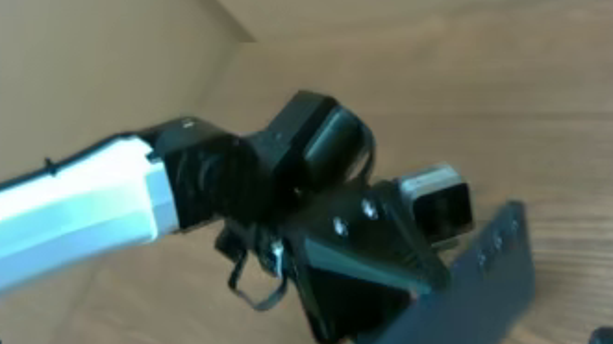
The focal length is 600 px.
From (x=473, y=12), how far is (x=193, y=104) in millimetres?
573

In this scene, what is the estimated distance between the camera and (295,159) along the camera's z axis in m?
0.432

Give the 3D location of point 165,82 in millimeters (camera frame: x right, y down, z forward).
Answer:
(-261, -167, 1099)

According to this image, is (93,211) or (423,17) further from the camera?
(423,17)

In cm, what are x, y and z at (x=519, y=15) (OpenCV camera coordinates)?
(25.1, -18.5, 70.4)

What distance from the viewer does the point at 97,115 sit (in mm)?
1023

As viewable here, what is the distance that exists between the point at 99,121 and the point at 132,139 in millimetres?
672

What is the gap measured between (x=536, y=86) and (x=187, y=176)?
0.411 meters

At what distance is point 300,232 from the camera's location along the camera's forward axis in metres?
0.338

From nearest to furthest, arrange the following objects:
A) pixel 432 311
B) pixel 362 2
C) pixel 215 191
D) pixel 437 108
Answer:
pixel 432 311, pixel 215 191, pixel 437 108, pixel 362 2

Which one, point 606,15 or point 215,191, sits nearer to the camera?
point 215,191

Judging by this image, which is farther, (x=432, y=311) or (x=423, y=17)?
(x=423, y=17)

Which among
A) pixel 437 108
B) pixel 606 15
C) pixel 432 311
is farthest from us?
pixel 437 108

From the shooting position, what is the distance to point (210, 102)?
3.669ft

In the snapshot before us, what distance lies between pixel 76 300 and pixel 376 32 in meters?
0.661

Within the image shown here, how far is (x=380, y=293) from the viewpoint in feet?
1.287

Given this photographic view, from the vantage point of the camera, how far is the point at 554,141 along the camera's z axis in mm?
574

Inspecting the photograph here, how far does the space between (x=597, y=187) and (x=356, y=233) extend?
28.8 cm

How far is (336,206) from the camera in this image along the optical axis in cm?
34.8

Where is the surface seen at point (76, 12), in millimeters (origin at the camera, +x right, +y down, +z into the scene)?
(-389, -271, 992)

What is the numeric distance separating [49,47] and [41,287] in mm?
394

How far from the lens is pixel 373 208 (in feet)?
1.126

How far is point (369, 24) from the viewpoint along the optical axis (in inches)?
35.72
